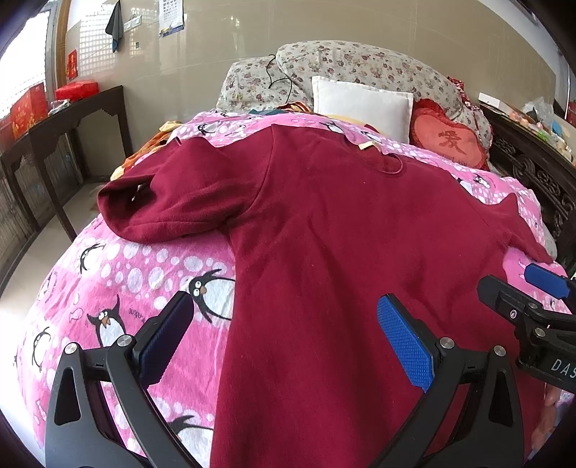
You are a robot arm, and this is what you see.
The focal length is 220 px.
Q: What's the range from the camera to the pink penguin-print bedcover seen at <137, 273>? (Unit: cm) Round it. Format: JSON
A: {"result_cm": 18}
Q: How long would a straight line from the pink penguin-print bedcover seen at <137, 273> to the spot at <124, 250> be? (Unit: cm) Round it. Format: JSON
A: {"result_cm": 3}
Q: What is the depth value of the spot at <460, 220>? (Unit: cm) Round it. Format: JSON
A: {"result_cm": 23}
